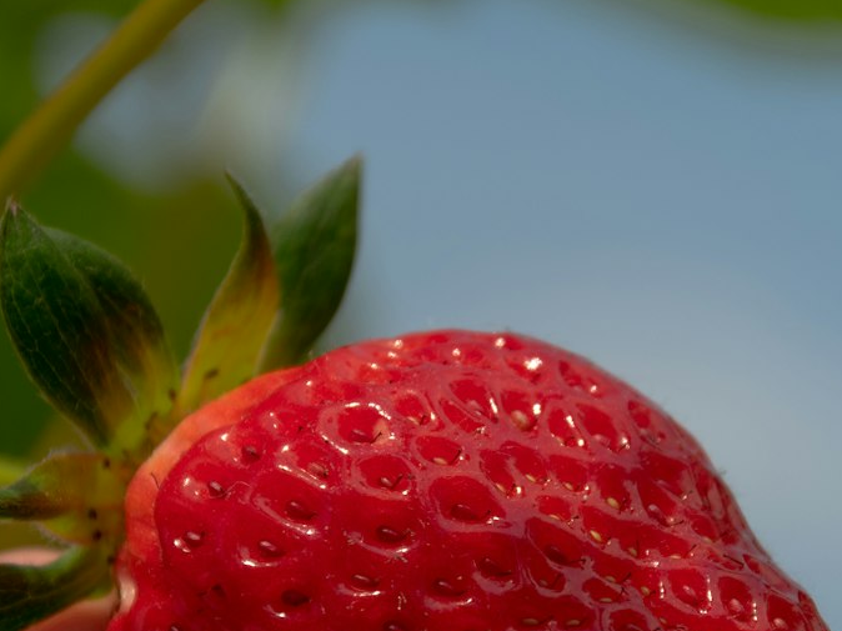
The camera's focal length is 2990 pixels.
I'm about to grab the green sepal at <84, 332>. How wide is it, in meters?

0.008 meters.

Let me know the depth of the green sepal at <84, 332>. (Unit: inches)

7.0 inches.

